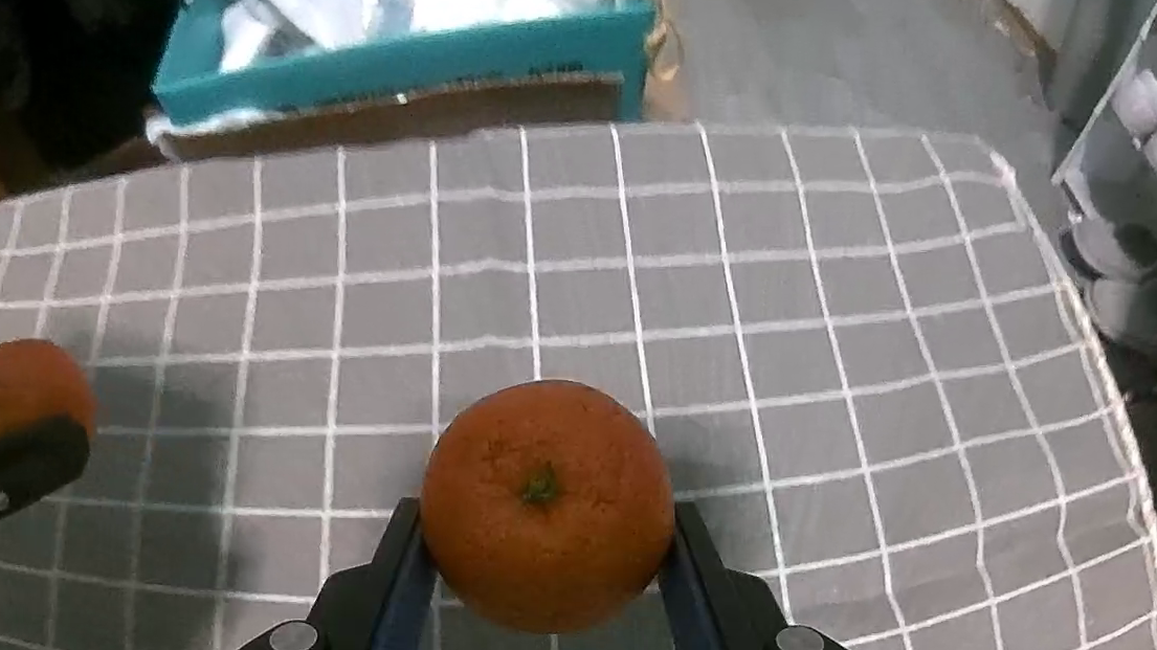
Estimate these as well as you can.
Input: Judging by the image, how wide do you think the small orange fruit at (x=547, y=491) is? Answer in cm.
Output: Roughly 3.9 centimeters.
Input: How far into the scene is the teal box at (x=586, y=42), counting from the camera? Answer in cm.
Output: Roughly 38.8 centimeters.
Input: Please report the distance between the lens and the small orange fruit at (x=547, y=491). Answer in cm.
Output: Roughly 9.3 centimeters.
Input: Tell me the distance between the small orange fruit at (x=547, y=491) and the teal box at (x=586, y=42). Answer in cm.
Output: Roughly 37.3 centimeters.
